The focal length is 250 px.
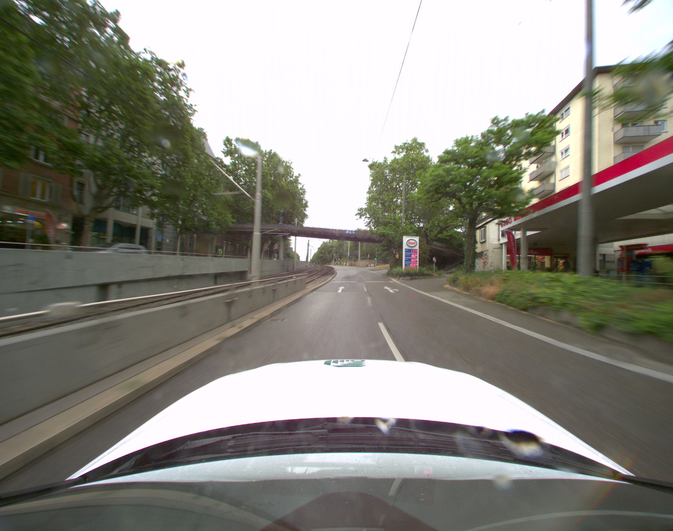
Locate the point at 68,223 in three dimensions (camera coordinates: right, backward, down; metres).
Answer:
(-25.96, -23.98, -3.79)

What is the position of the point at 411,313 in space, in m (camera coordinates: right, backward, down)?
(2.30, -8.20, 1.58)

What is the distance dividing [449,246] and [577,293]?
3568cm

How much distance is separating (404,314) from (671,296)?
17.9 feet

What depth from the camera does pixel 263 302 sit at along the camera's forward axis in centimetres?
849

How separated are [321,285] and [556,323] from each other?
14672 millimetres

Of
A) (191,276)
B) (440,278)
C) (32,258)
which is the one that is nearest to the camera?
(32,258)

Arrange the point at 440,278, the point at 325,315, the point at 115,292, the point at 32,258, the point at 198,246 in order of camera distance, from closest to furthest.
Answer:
1. the point at 325,315
2. the point at 32,258
3. the point at 115,292
4. the point at 440,278
5. the point at 198,246

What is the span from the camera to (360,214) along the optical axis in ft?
132

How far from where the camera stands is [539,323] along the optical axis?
6.60 meters

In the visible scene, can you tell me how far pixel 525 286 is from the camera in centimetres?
905

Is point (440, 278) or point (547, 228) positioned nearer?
point (547, 228)

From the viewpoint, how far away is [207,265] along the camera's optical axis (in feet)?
64.2

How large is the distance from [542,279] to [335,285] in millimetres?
13627

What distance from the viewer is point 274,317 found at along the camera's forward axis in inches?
297

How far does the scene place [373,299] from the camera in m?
11.5

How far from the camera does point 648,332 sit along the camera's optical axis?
4.44 meters

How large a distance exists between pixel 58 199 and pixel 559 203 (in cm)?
4099

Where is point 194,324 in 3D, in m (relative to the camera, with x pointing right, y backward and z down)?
(-2.81, -4.80, 1.14)

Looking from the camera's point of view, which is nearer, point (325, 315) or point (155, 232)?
point (325, 315)

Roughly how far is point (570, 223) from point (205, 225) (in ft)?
123

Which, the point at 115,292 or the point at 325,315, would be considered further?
the point at 115,292

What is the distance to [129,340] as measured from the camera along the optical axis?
3.46 m
